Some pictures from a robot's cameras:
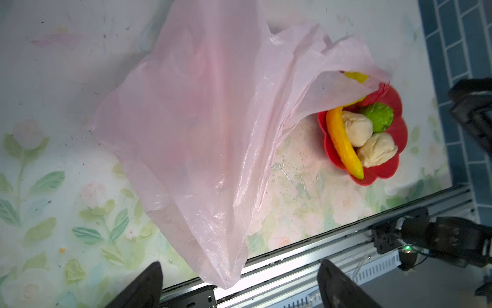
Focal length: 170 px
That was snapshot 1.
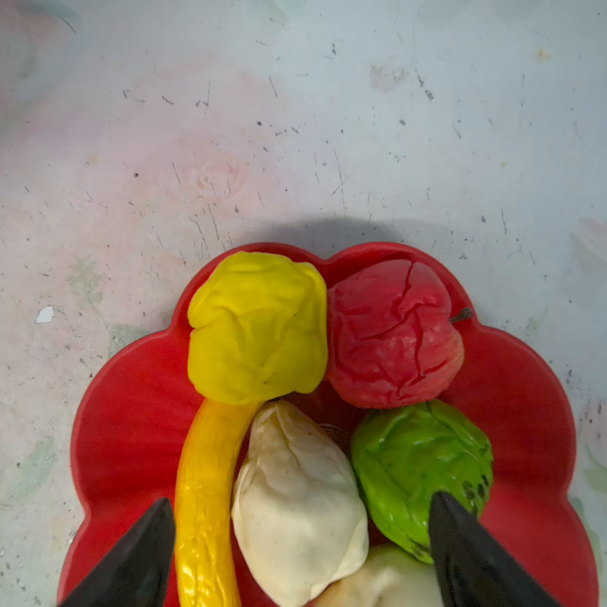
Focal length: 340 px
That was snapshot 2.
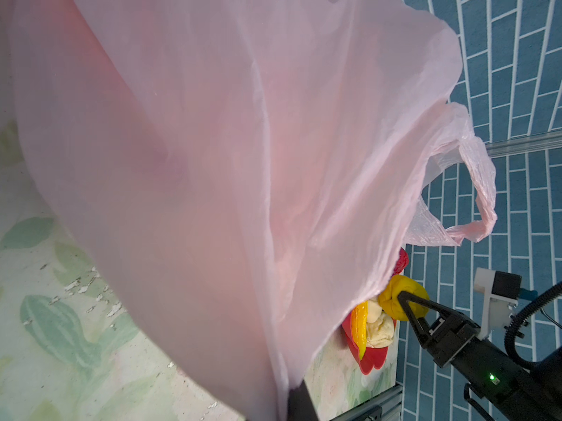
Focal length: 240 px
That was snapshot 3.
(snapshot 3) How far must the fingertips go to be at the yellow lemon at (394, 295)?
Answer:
That's about 13.0 inches.
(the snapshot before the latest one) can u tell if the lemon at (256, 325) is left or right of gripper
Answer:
For the lemon at (256, 325), it's left.
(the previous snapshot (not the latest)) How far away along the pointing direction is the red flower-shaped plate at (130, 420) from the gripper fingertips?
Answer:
The red flower-shaped plate at (130, 420): 3.0 inches.
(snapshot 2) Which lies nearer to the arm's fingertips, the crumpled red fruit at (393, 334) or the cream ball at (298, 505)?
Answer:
The answer is the cream ball.
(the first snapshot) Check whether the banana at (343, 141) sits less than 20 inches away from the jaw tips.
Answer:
yes
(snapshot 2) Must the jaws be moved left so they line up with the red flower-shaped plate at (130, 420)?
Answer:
yes
